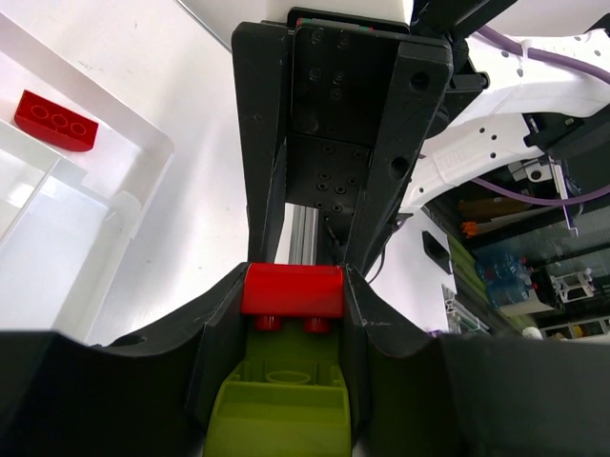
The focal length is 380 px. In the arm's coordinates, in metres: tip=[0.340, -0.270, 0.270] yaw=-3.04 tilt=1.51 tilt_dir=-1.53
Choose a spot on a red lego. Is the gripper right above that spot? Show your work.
Red lego: at (291, 290)
Going straight down, the gripper lands at: (71, 375)
Gap right in the picture: about -0.016 m (measured parallel to the ground, though from here the point appears right of the landing spot)
Gap up in the picture: about -0.019 m (measured parallel to the ground, though from here the point appears above the landing spot)
Picture right, in the arm's axes = (cos(yaw), sin(yaw)) = (cos(-3.04), sin(-3.04)) = (-0.995, -0.101)
Picture up, in the arm's axes = (-sin(yaw), cos(yaw)) = (0.101, -0.995)
Move = gap right * picture right + gap up * picture up = -0.016 * (-0.995, -0.101) + (-0.019) * (0.101, -0.995) = (0.014, 0.021) m
New position = tip + move = (0.340, -0.270) + (0.014, 0.021) = (0.354, -0.249) m
Distance to move = sqrt(0.014^2 + 0.021^2) = 0.025 m
Lined up (within 0.02 m)? 0.025 >= 0.02, so no
